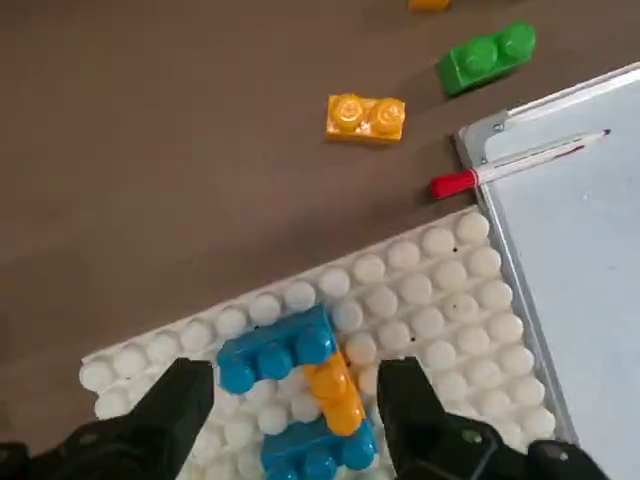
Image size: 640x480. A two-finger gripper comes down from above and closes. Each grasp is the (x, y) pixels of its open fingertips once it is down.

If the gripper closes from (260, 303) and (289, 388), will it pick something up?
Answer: Yes

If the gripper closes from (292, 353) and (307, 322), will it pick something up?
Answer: No

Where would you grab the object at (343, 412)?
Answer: [[284, 381], [316, 293]]

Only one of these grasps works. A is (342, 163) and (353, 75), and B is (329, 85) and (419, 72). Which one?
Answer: A

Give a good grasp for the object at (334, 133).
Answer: [[360, 152], [366, 90]]

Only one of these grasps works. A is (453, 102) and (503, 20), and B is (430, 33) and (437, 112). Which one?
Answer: A

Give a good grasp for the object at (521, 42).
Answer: [[473, 31], [492, 90]]

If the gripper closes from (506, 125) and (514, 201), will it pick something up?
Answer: Yes

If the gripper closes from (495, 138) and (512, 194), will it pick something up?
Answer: Yes

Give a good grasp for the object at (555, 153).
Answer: [[500, 144], [511, 186]]

